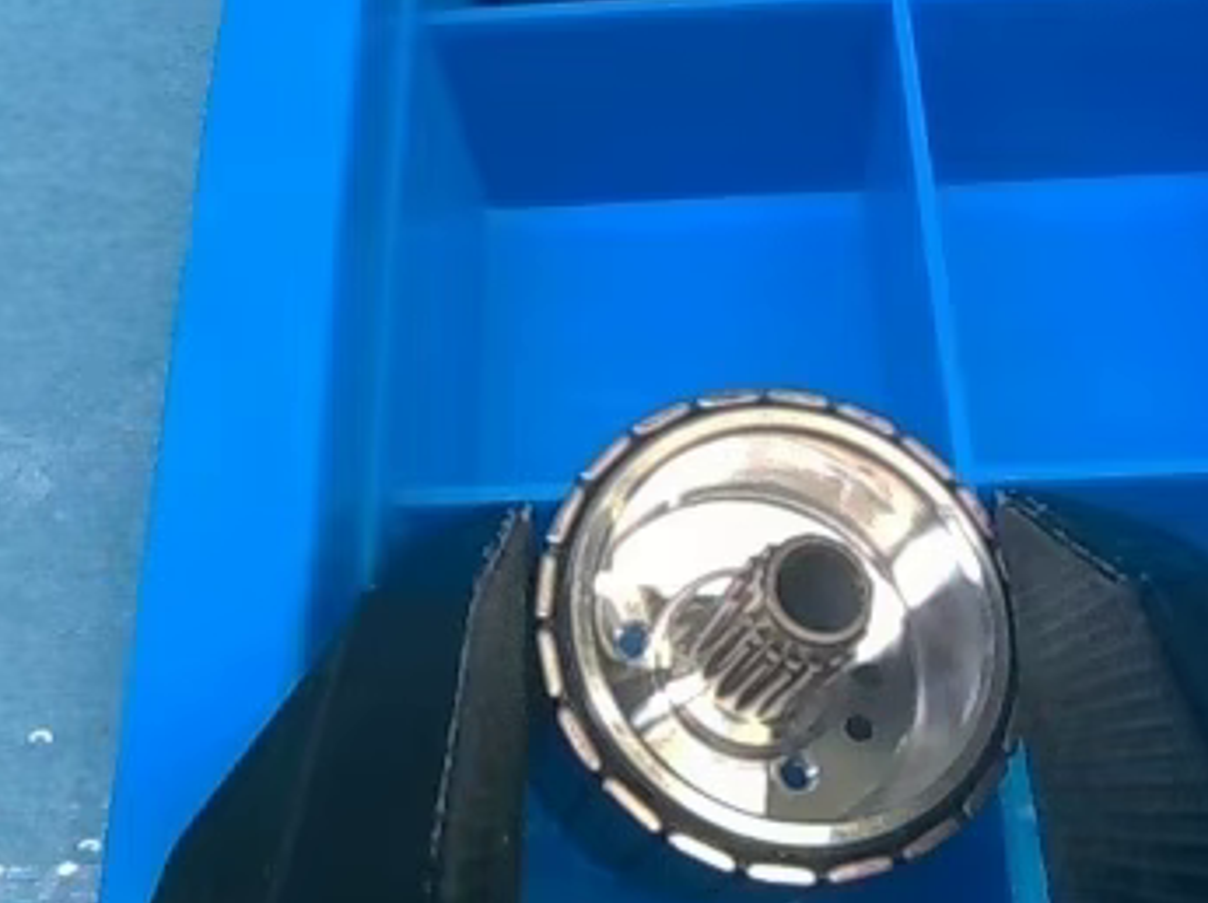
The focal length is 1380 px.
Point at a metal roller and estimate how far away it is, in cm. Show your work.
Pixel: (772, 607)
Opposite edges: (754, 392), (789, 885)
Apparent size = √((789 − 754)² + (885 − 392)²) = 494 px
Physical size ≈ 3.9 cm
Distance from the camera = focal length × physical size / apparent size = 1380 × 3.9 / 494 = 10.9 cm
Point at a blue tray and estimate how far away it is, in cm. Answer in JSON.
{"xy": [1083, 152], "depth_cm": 16.7}
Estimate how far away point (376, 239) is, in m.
0.120
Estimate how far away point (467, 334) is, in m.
0.156
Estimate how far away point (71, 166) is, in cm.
18.9
